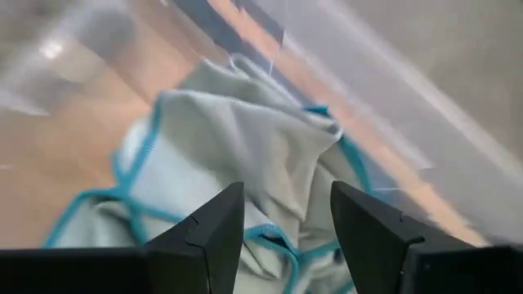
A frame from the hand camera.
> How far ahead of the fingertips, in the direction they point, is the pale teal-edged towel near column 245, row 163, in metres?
0.050 m
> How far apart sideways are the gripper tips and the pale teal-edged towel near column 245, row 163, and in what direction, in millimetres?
Left: 22 mm
